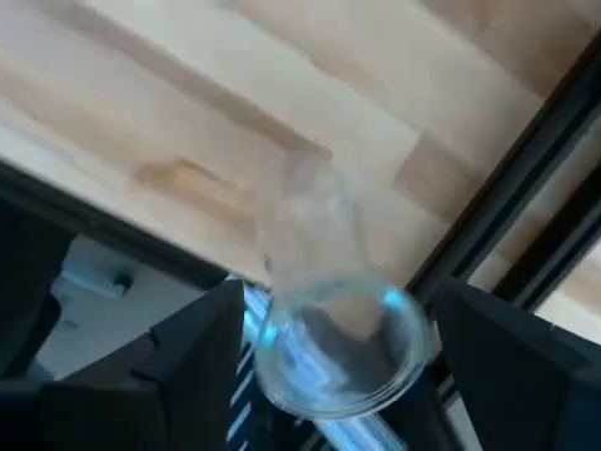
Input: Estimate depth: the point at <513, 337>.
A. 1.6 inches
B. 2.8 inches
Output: B
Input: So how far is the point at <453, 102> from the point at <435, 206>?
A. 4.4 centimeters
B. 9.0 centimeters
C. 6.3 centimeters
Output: C
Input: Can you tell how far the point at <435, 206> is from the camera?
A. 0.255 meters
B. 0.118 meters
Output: A
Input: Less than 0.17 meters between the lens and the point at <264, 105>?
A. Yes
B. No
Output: B
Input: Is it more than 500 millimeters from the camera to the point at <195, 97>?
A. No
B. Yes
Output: A
